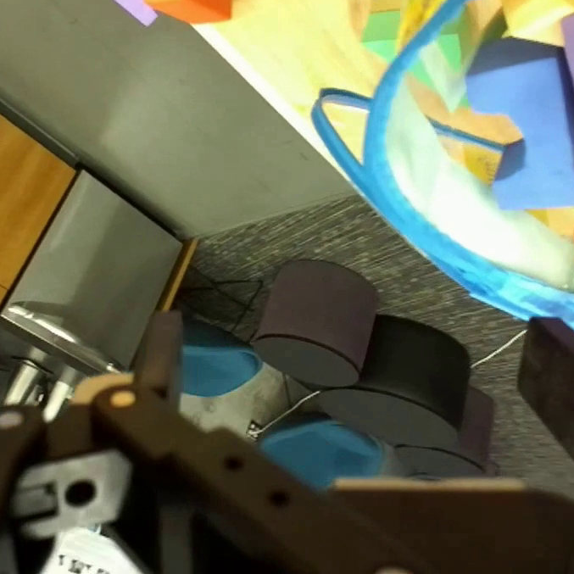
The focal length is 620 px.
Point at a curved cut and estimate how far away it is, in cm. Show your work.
Pixel: (543, 138)
Endpoints: (506, 39), (552, 208)
Apparent size = sqrt((552 - 506)^2 + (208 - 39)^2) = 175 px
True size: about 8.3 cm
Depth = focal length * true size / apparent size = 620 * 8.3 / 175 = 29.4 cm
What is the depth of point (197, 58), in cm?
181.1
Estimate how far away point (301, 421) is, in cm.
290.5
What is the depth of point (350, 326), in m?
2.37
